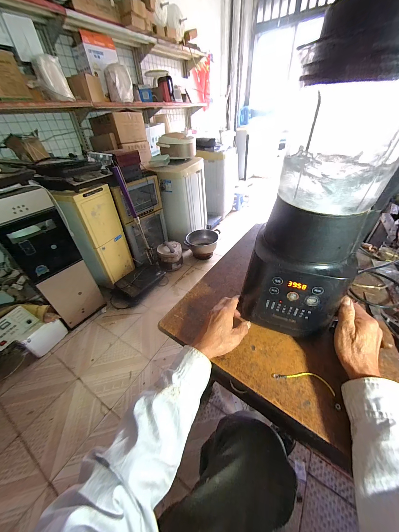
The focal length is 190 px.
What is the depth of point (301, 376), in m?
0.357
